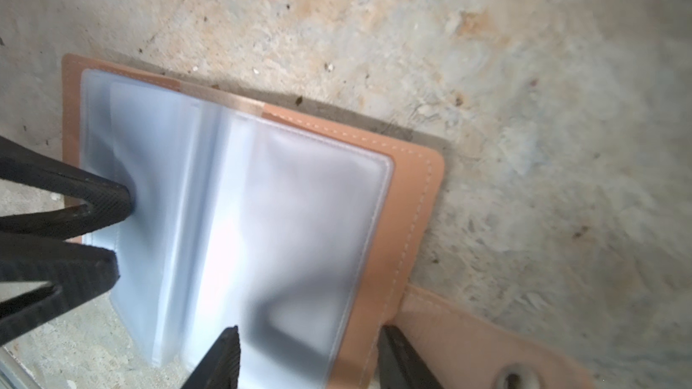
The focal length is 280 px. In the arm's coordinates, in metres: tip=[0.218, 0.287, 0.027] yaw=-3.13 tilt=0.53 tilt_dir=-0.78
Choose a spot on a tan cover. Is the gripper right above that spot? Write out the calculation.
Tan cover: pixel (419, 163)
Where the gripper would land: (318, 323)
Gap right in the image ≈ 0.034 m
Gap up in the image ≈ 0.056 m
Image right, in the arm's axes = (cos(yaw), sin(yaw)) = (cos(-3.13), sin(-3.13)) = (-1.000, -0.012)
Image up, in the arm's axes = (-sin(yaw), cos(yaw)) = (0.012, -1.000)
Move = gap right × image right + gap up × image up = 0.034 × (-1.000, -0.012) + 0.056 × (0.012, -1.000) = (-0.033, -0.056) m
Target = tip + move = (0.218, 0.287) + (-0.033, -0.056) = (0.185, 0.231) m
Distance to move = √((-0.033)² + (-0.056)²) = 0.065 m
Lined up (within 0.02 m)? 0.065 ≥ 0.02, so no
